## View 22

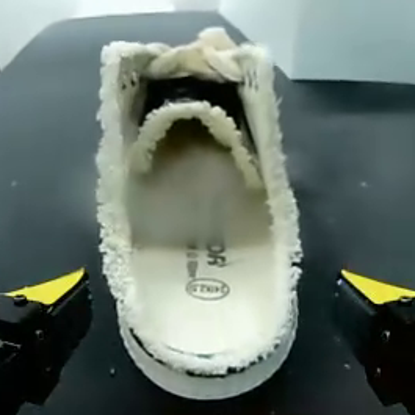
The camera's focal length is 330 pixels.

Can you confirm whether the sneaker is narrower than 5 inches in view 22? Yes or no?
yes
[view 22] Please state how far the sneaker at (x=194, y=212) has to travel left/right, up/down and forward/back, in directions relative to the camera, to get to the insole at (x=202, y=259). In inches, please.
right by 0.2 inches, down by 0.7 inches, back by 0.8 inches
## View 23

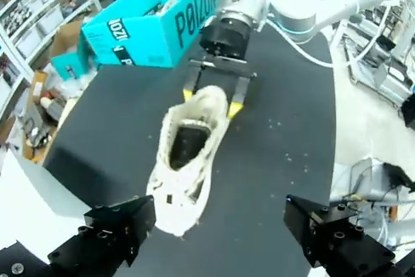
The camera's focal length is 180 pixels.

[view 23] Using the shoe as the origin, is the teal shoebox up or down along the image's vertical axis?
up
